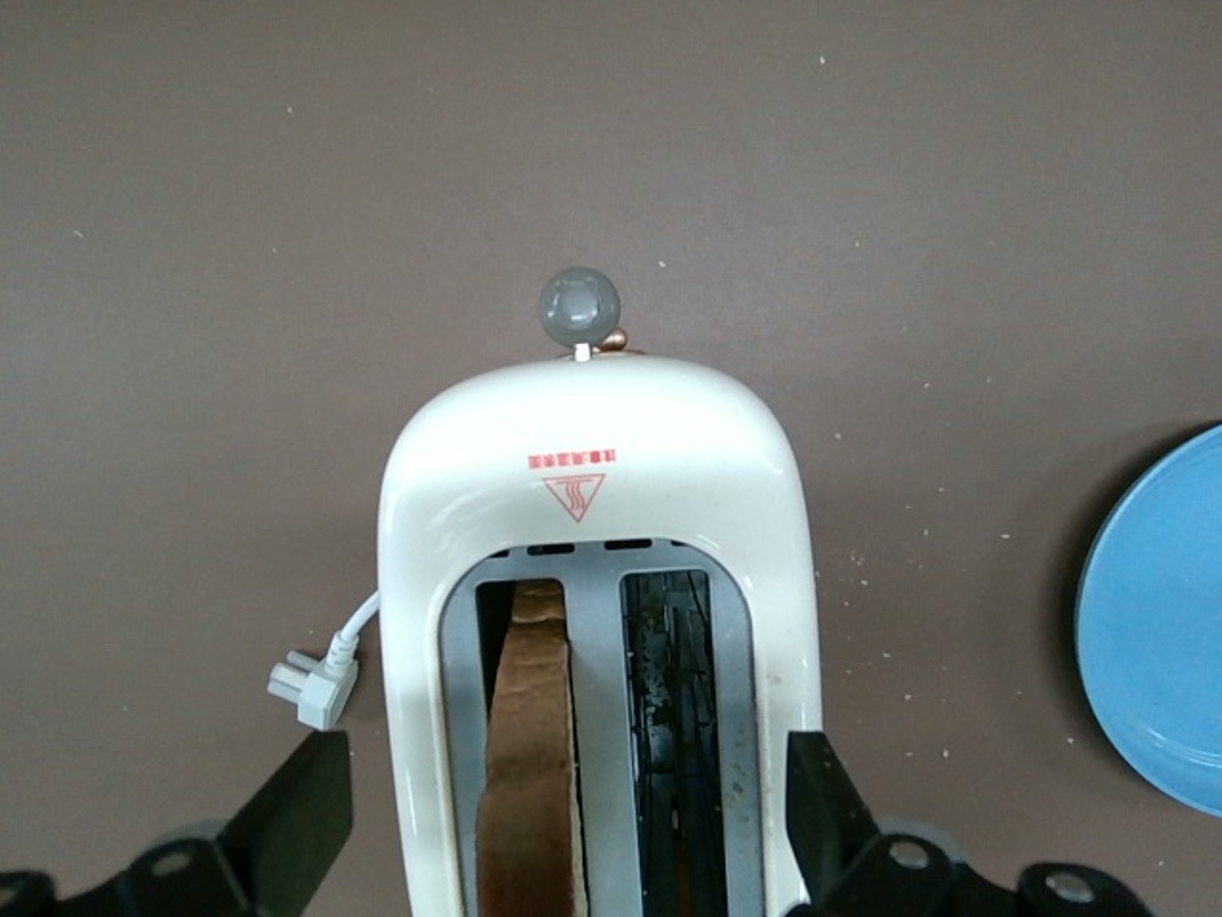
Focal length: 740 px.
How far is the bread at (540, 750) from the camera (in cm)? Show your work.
True size ≈ 2.0 cm
Endpoints: (487, 750), (573, 750)
Size in the image = 573 - 487 = 86 px
Depth = focal length * true size / size in the image = 740 * 2.0 / 86 = 17.2 cm
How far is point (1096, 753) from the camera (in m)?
0.374
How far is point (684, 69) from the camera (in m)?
0.348
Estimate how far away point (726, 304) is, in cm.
35.8
